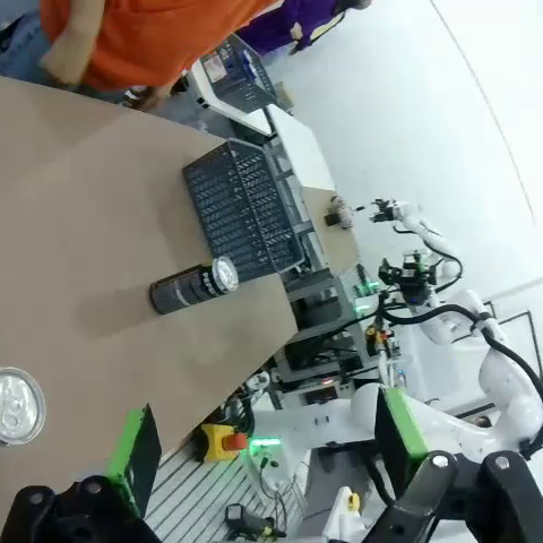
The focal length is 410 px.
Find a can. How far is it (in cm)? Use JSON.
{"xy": [199, 283], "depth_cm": 59.5}
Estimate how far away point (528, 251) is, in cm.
376.6
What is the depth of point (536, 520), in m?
0.067
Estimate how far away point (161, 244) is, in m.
0.710
